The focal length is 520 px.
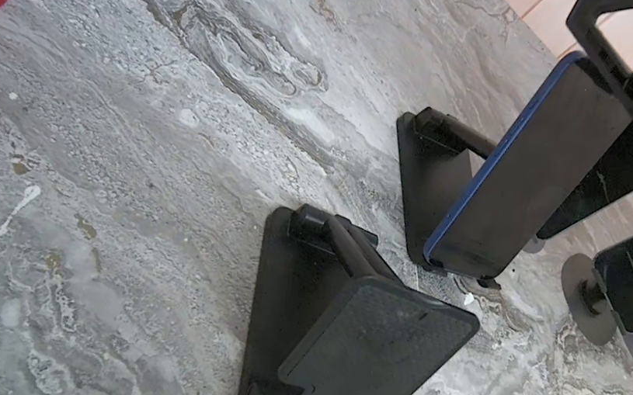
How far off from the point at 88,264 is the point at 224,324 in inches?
2.53

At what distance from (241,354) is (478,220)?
160 mm

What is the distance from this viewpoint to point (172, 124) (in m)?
0.30

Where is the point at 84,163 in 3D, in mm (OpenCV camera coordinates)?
(-104, -12, 270)

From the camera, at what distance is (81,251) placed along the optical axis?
0.825 feet

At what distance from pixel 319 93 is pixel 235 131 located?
76mm

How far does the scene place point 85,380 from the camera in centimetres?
22.9

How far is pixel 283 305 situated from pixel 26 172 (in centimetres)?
12.5

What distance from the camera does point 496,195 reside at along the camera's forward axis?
30.9cm

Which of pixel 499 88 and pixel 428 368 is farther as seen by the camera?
pixel 499 88

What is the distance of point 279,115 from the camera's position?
34.5 centimetres

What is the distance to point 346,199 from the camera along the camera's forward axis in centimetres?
34.5

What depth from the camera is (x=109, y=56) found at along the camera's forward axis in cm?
30.1

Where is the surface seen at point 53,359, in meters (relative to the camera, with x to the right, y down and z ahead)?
(-0.104, 0.063, 0.227)

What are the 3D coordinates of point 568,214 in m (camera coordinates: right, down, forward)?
(0.194, 0.012, 0.376)

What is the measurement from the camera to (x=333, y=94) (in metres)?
0.38

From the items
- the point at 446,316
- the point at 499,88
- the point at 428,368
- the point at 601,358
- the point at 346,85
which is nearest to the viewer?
the point at 446,316

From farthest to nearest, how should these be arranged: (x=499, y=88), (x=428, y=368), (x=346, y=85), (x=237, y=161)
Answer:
(x=499, y=88), (x=346, y=85), (x=237, y=161), (x=428, y=368)

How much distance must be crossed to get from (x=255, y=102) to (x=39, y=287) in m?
0.16

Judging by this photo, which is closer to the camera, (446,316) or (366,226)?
(446,316)

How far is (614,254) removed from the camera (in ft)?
1.30

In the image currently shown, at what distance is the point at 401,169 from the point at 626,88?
189mm

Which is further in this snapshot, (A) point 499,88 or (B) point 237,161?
(A) point 499,88
